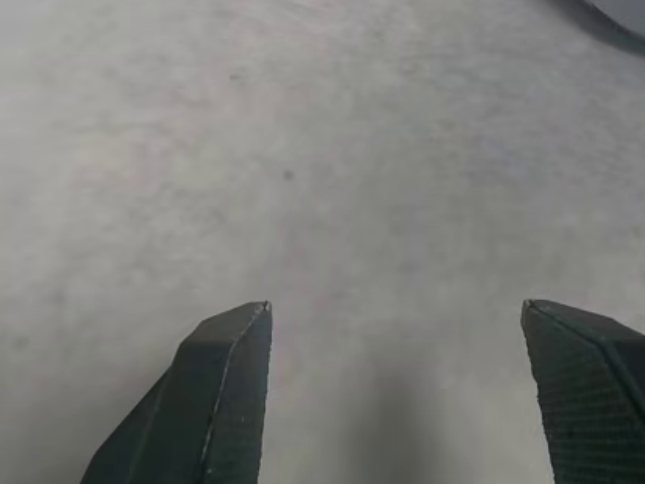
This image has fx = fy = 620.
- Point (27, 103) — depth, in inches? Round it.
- Roughly 6 in.
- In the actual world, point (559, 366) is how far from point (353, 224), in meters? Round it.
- Around 0.06 m, point to point.
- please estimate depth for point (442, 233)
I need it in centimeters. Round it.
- Close to 14 cm.
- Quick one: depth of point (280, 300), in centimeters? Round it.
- Approximately 12 cm.
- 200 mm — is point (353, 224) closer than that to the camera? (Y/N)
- Y.
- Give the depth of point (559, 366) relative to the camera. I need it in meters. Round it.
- Around 0.09 m.
